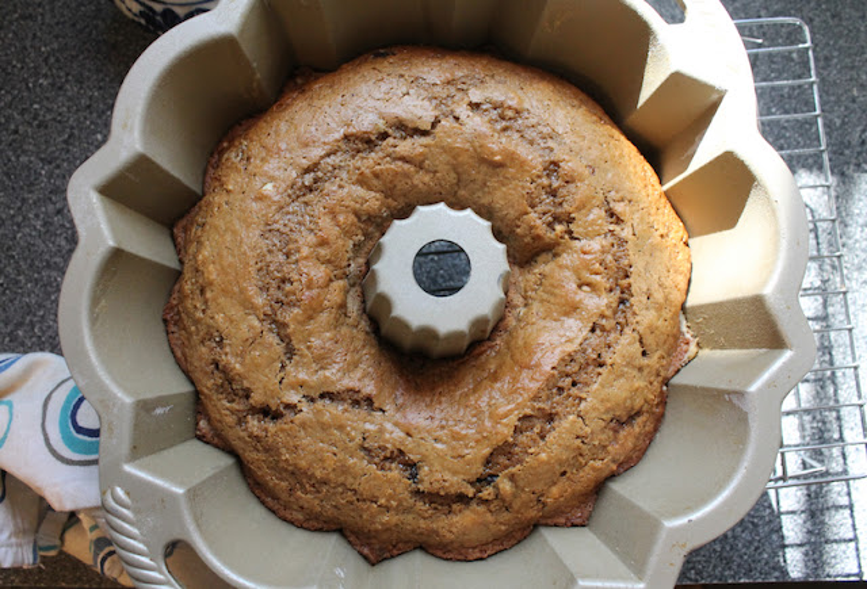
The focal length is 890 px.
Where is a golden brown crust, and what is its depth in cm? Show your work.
Location: (393, 401)
Opposite edges: (182, 275), (678, 332)
Apparent size = sqrt((678 - 182)^2 + (332 - 275)^2) = 499 px
Actual size ≈ 19.5 cm
Depth = focal length * actual size / apparent size = 890 * 19.5 / 499 = 34.8 cm
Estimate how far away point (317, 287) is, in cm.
34.1
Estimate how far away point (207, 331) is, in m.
0.346
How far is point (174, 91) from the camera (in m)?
0.335
